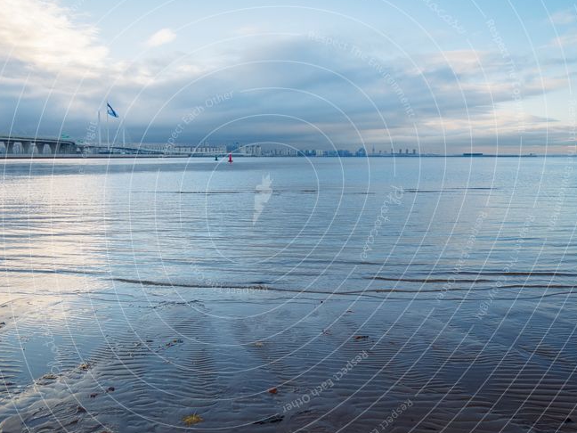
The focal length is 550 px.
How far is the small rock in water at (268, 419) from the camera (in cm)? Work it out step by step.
Edge pixels: (253, 424), (284, 415)
Physical size ≈ 44.0 cm
Apparent size = sqrt((284 - 253)^2 + (424 - 415)^2) = 32 px
Distance = focal length * physical size / apparent size = 550 * 44.0 / 32 = 756.2 cm
